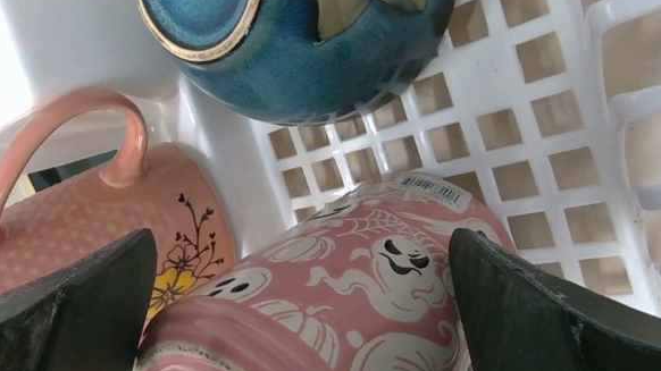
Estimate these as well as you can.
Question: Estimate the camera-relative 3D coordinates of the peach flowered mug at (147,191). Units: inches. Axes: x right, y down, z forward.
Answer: (-2.8, 0.3, 8.0)

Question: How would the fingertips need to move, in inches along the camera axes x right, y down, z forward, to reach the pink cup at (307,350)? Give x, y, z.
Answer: (0.1, 0.7, -1.7)

